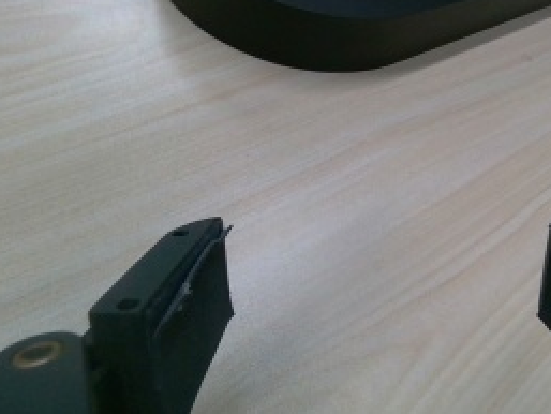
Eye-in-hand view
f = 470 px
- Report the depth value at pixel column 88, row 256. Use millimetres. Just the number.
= 149
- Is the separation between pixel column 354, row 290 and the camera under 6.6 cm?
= nope
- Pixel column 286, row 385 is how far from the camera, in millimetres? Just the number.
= 136
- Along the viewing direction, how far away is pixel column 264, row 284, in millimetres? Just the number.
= 152
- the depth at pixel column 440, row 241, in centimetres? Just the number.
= 16.9
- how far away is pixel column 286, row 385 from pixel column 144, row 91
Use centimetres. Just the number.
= 12.1
